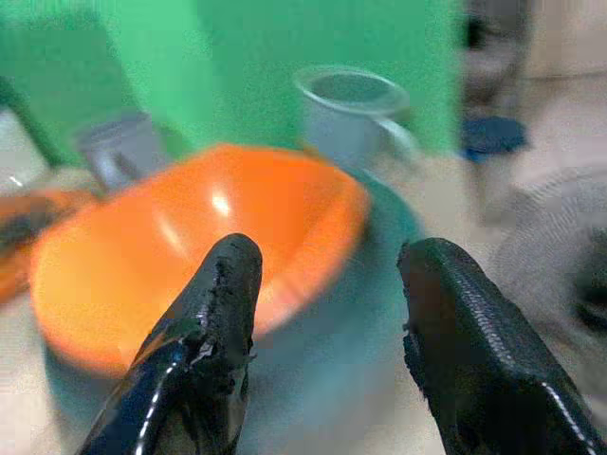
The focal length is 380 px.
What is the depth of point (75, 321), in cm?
19.4
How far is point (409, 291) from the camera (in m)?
0.093
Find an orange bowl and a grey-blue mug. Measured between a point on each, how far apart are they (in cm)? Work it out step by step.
Orange bowl: pixel (200, 238), depth ≈ 29.4 cm
Grey-blue mug: pixel (356, 109), depth ≈ 28.2 cm
Gap across the image ≈ 15.2 cm
Depth gap = 29.4 - 28.2 = 1.2 cm
Distance = √(gap across the image² + depth gap²) = √(15.2² + 1.2²) = 15.2 cm
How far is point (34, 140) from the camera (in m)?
0.508
